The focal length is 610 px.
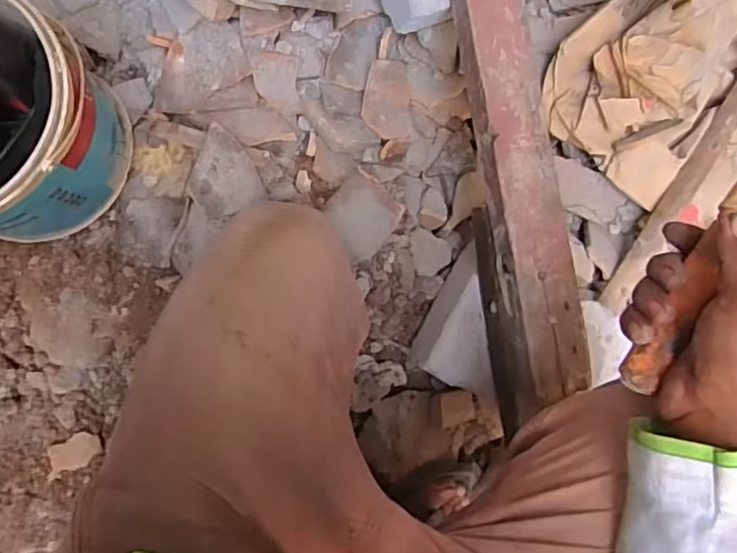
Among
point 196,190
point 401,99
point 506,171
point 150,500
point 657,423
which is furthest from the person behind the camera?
point 401,99

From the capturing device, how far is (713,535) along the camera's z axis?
1.120 feet

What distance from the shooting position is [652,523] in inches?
14.23

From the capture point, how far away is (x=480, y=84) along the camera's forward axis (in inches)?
21.48

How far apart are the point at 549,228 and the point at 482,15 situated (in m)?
0.20

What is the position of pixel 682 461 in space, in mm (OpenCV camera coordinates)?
(169, 96, 348)

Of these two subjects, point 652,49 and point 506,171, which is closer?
point 506,171

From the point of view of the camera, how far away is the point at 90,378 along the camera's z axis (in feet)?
2.00

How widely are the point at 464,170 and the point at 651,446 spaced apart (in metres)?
0.40

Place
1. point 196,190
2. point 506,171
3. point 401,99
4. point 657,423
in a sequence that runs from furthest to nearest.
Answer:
point 401,99 → point 196,190 → point 506,171 → point 657,423

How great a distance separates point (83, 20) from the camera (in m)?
0.61

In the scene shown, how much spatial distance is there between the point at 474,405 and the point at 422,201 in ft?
0.85

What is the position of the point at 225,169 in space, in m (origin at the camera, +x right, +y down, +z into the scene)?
(-0.146, -0.113, 0.614)

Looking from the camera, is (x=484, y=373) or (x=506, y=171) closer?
(x=506, y=171)

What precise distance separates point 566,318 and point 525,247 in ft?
0.25

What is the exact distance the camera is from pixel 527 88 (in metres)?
0.55

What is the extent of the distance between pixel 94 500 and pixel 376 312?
34.1 cm

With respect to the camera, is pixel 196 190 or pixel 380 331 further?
pixel 380 331

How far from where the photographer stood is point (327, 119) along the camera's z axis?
0.64 metres

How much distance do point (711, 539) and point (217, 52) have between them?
1.869 ft

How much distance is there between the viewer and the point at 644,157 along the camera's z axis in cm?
75.1

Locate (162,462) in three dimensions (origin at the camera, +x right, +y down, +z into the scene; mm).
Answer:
(-142, 123, 442)

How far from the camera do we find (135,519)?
1.400ft
